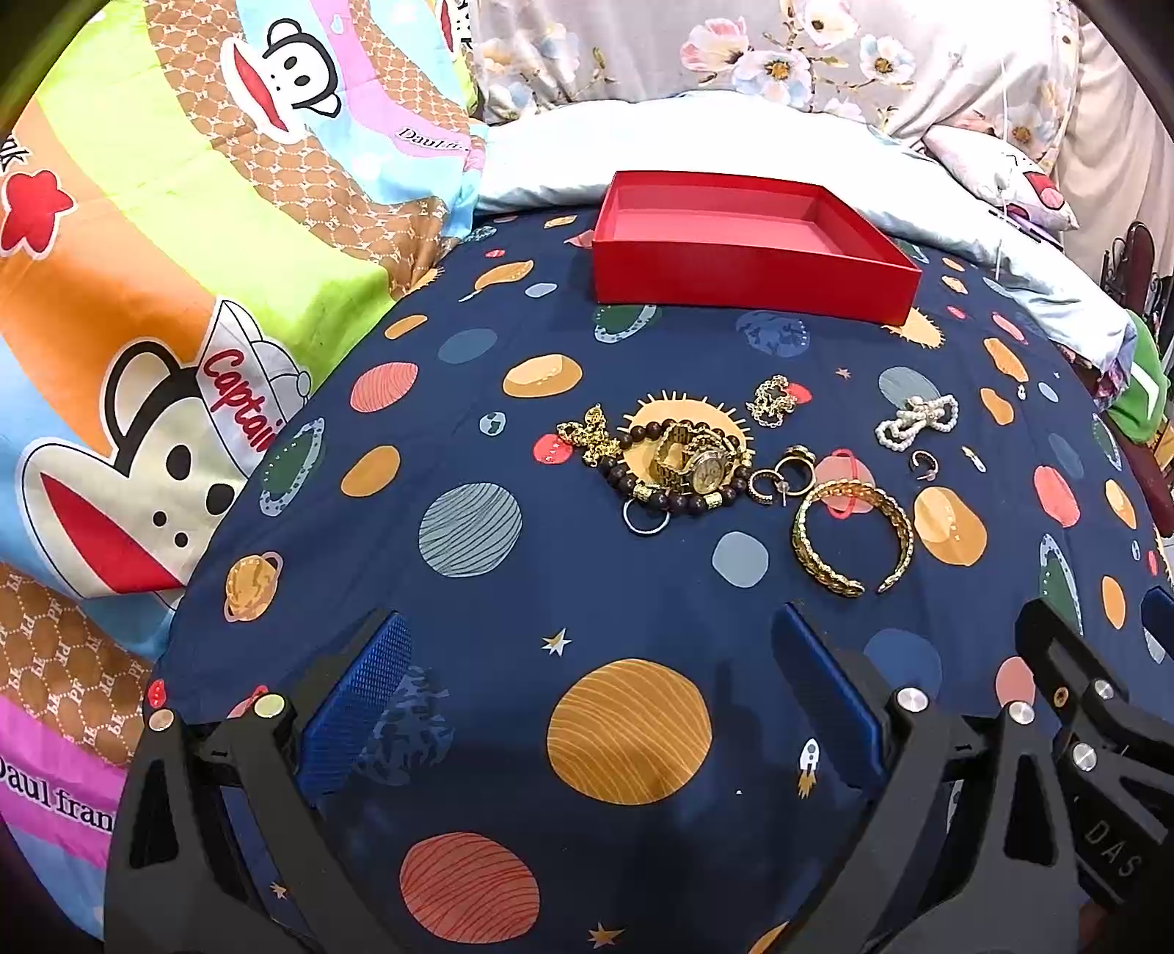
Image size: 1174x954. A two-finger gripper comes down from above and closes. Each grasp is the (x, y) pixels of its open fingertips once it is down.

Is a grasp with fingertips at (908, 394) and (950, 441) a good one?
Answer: Yes

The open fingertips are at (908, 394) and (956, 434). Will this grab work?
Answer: Yes

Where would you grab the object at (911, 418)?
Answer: [[894, 393], [955, 445]]

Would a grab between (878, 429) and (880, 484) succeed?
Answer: No

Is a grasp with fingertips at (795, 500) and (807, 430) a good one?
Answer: Yes

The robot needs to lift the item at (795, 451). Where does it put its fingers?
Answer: [[797, 439], [797, 483]]

